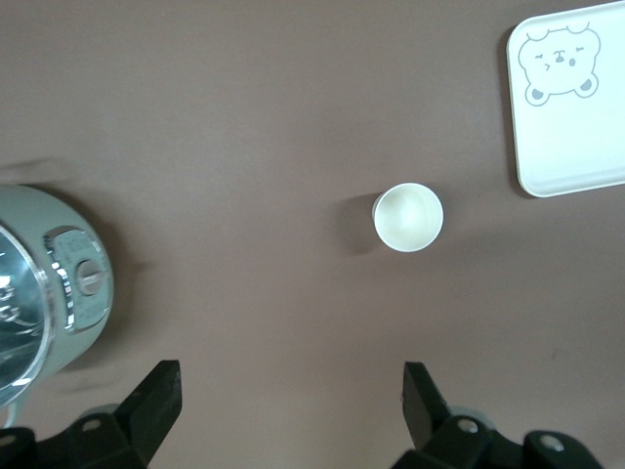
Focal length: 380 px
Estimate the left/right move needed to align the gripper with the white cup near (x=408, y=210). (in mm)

right by 133 millimeters

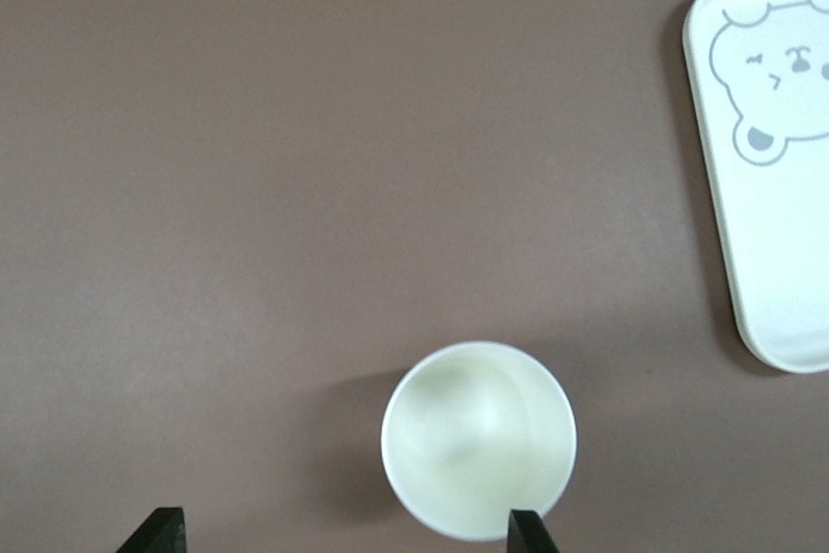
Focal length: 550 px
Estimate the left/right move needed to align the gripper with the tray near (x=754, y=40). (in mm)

right by 221 millimeters

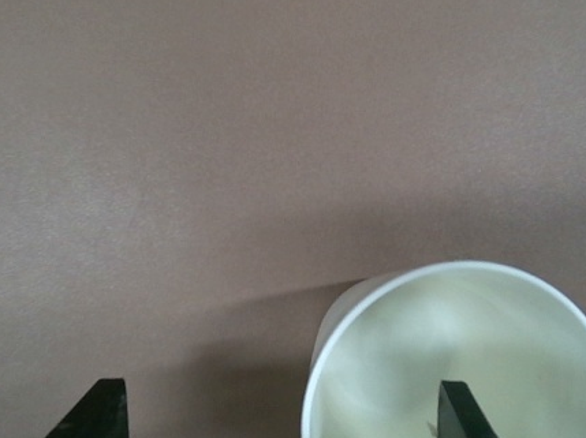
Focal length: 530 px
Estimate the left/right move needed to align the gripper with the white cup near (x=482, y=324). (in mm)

right by 71 millimeters

